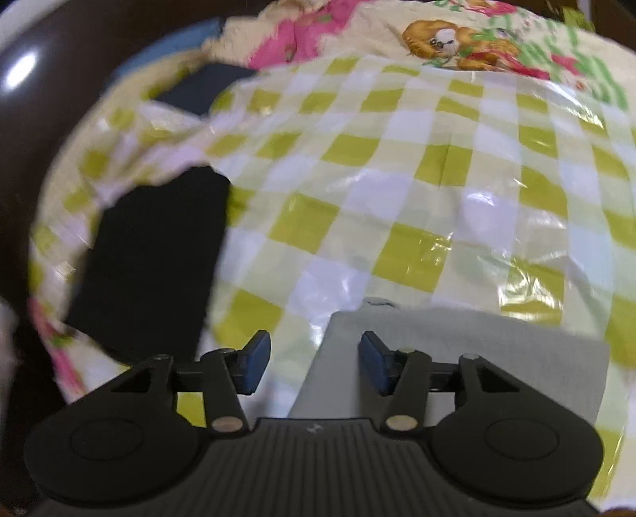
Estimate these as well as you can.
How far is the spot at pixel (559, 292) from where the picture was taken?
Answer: 174 mm
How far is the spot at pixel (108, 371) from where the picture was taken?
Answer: 281 mm
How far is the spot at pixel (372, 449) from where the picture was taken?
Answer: 49 mm
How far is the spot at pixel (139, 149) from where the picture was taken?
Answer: 451 mm
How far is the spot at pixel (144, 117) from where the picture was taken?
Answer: 455 mm
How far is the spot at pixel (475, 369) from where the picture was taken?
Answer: 74 mm
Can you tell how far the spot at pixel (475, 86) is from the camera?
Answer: 352 mm
